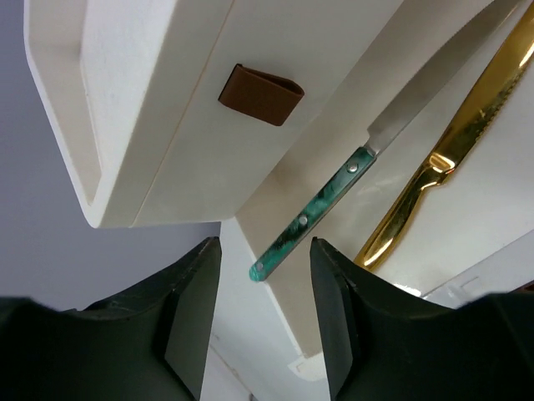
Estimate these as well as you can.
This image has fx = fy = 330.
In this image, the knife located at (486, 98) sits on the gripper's right.
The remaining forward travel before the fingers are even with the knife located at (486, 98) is 3.0 in.
